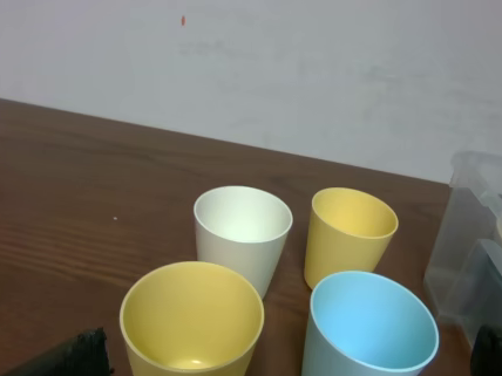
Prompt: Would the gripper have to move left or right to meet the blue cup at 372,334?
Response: right

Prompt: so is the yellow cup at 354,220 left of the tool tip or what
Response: no

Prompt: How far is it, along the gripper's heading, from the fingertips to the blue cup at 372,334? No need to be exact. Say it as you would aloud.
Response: thirteen centimetres

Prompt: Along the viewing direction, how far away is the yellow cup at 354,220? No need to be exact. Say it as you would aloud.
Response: thirty-six centimetres

